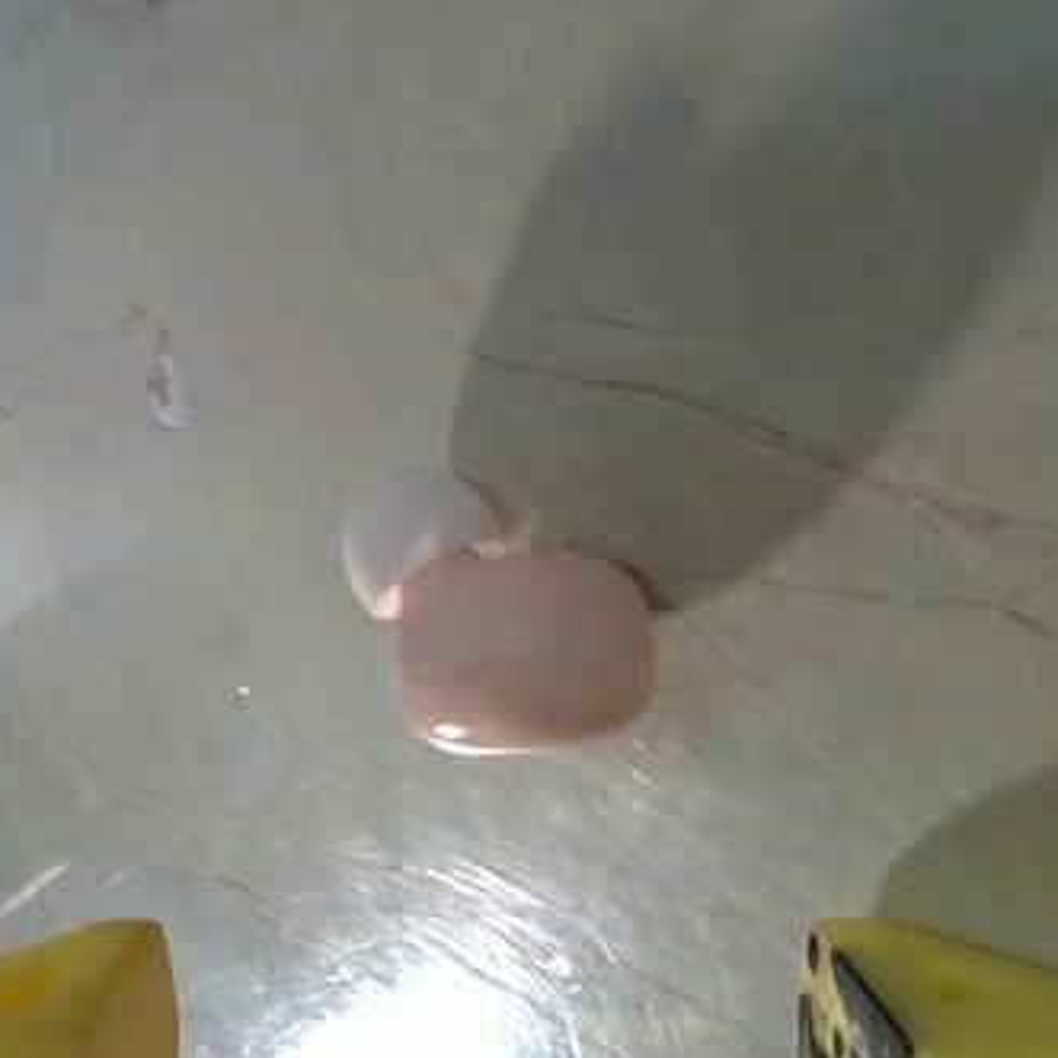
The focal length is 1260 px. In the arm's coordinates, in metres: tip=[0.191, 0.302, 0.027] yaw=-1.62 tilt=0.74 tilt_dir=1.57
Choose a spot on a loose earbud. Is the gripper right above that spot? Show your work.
Loose earbud: at (522, 647)
Spot straight below the gripper: (626, 858)
Gap right in the image: about -0.003 m
Gap up in the image: about 0.025 m
Image right, in the arm's axes = (cos(yaw), sin(yaw)) = (cos(-1.62), sin(-1.62)) = (-0.049, -0.999)
Image up, in the arm's axes = (-sin(yaw), cos(yaw)) = (0.999, -0.049)
Move = gap right * image right + gap up * image up = -0.003 * (-0.049, -0.999) + 0.025 * (0.999, -0.049) = (0.025, 0.002) m
Target = tip + move = (0.191, 0.302) + (0.025, 0.002) = (0.216, 0.304) m
Length of the move = sqrt(0.025^2 + 0.002^2) = 0.025 m
Lined up (within 0.02 m)? 0.025 >= 0.02, so no
